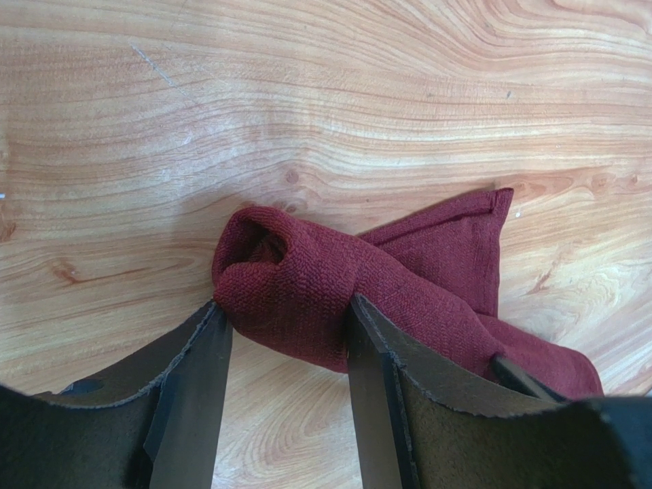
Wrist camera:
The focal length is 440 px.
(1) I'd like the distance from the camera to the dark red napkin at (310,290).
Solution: 13.9 cm.
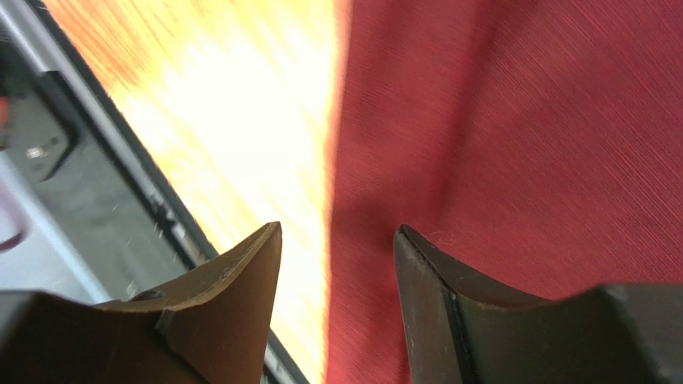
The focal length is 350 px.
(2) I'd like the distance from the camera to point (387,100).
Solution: 16.3 cm.
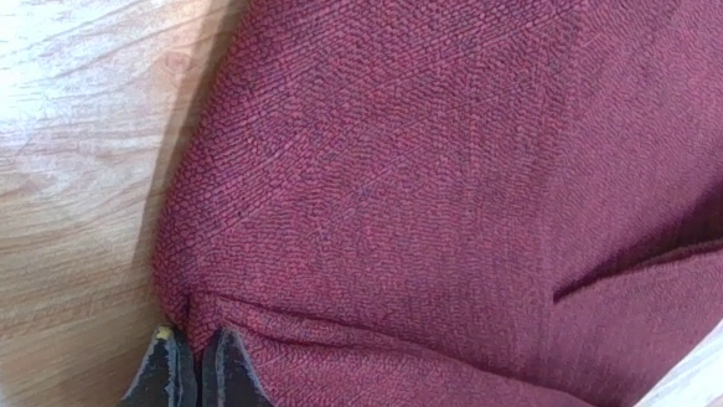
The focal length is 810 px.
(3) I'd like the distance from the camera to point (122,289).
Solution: 13.6 cm.
